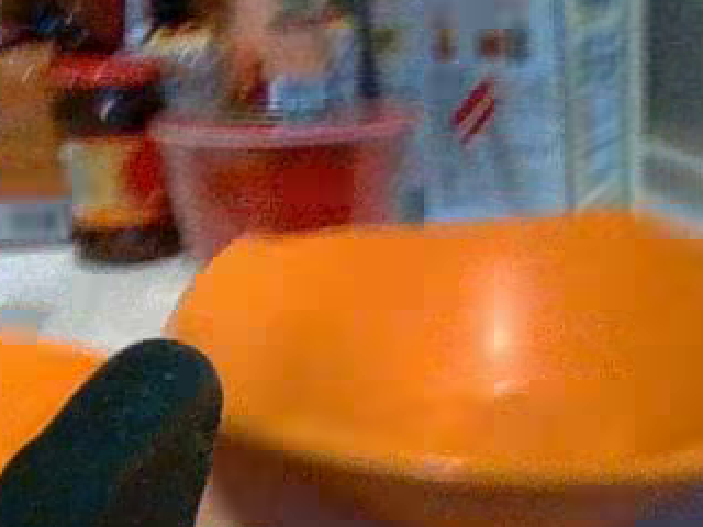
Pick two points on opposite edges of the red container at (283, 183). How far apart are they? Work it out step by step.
Actual size: about 11.0 cm
Opposite edges: (168, 188), (396, 179)
Apparent size = sqrt((396 - 168)^2 + (188 - 179)^2) = 228 px
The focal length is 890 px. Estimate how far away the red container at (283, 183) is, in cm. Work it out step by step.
Distance = focal length * actual size / apparent size = 890 * 11.0 / 228 = 42.9 cm
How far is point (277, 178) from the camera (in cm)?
39.8
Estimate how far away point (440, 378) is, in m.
0.312
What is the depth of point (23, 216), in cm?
51.9
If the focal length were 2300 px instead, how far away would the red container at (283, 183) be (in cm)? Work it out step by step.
Distance = focal length * actual size / apparent size = 2300 * 11.0 / 228 = 111.0 cm
